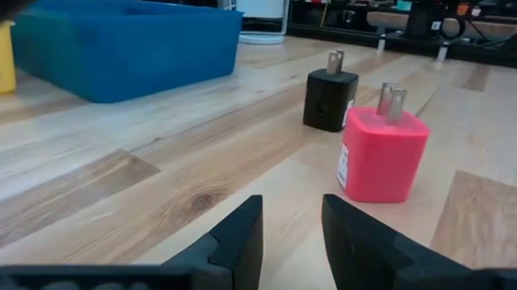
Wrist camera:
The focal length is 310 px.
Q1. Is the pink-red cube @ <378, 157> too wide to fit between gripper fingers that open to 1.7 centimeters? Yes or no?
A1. yes

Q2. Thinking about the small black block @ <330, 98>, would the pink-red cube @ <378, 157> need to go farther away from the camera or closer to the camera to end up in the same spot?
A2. farther

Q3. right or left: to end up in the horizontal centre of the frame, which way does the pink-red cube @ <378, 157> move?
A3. left

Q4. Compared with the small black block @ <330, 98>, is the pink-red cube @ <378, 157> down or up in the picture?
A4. down

